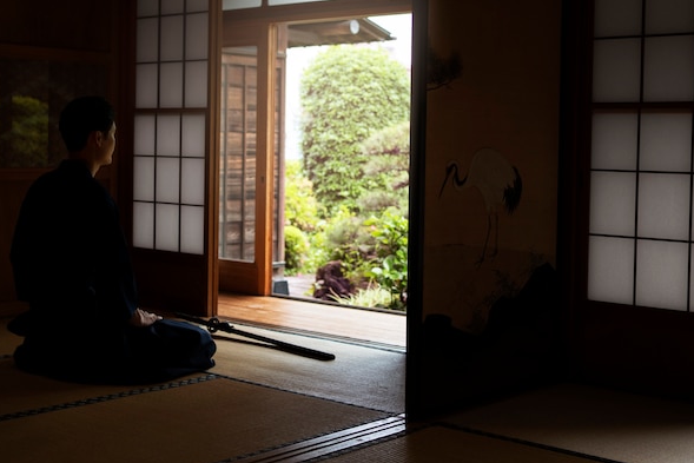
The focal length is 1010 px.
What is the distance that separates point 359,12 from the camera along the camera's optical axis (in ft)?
20.6

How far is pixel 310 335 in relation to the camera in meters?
5.35

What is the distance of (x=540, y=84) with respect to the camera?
4.33 meters

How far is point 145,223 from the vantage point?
6528 millimetres

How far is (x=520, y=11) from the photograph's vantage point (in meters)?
4.19

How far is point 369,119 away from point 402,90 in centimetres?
54

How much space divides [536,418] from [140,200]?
354cm

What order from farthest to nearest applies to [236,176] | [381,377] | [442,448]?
[236,176] > [381,377] > [442,448]

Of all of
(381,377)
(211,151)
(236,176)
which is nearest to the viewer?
(381,377)

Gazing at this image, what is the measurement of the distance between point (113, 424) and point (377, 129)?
27.6ft

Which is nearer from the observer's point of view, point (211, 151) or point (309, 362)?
point (309, 362)

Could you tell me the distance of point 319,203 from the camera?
11.7 m

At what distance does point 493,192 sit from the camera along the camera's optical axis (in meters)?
4.07

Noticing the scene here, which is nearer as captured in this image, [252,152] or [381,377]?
[381,377]

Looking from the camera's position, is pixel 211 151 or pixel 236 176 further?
pixel 236 176

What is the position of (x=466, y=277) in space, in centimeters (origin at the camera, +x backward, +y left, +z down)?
(-396, -47, 18)

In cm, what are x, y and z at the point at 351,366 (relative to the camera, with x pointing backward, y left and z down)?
(-459, -2, 61)

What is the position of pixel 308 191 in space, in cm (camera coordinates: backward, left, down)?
(-1146, 44, -45)

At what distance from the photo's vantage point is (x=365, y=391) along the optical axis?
4.11 m

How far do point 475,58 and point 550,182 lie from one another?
31.1 inches

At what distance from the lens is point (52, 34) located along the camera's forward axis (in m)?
6.01

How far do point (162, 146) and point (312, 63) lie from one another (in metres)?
5.88

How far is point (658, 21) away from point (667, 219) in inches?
33.2
